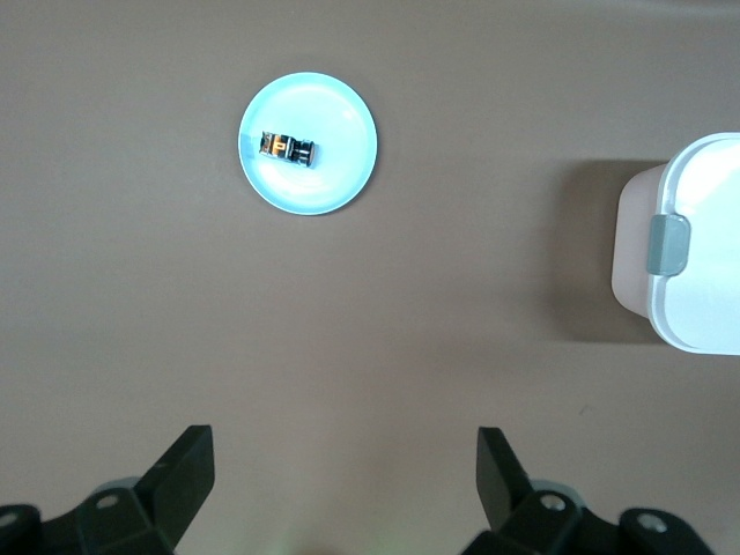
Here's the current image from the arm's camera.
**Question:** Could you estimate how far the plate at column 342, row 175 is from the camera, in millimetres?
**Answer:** 613

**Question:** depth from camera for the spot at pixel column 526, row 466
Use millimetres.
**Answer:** 671

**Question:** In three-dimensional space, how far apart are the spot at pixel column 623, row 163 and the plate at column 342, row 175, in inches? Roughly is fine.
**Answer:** 15

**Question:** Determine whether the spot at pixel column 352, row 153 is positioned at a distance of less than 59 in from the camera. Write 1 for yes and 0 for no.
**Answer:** 1

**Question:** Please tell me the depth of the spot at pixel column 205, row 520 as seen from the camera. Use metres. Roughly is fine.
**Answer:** 0.68

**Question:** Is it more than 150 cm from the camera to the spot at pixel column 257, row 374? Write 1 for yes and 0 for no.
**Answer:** 0

